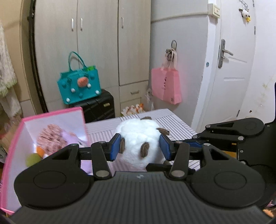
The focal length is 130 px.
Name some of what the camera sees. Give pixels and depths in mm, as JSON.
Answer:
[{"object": "pink storage box", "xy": [52, 115], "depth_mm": 300}, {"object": "white fluffy plush", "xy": [140, 136], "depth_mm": 138}, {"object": "striped bench", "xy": [174, 119], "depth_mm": 489}]

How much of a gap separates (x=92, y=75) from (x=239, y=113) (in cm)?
171.0

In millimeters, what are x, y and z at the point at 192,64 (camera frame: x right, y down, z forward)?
(367, -290, 795)

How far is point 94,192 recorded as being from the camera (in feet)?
0.142

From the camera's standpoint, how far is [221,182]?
44 millimetres

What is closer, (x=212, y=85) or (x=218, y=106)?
(x=212, y=85)

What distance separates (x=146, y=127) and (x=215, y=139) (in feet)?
0.282

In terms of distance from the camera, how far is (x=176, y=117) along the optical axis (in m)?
0.497

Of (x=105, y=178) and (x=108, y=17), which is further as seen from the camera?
(x=108, y=17)

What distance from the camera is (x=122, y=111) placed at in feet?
4.345

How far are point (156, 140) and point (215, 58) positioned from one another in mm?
844

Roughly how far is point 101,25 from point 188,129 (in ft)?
3.113

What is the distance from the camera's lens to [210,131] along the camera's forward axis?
0.499 feet

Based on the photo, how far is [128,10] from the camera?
2.870ft

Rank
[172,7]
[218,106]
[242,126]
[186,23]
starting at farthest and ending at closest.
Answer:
[218,106], [172,7], [186,23], [242,126]

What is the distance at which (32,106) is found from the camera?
0.867 meters

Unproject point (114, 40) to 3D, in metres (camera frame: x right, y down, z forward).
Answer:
(-0.206, -0.545, 0.957)

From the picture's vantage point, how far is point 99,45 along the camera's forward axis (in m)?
0.911
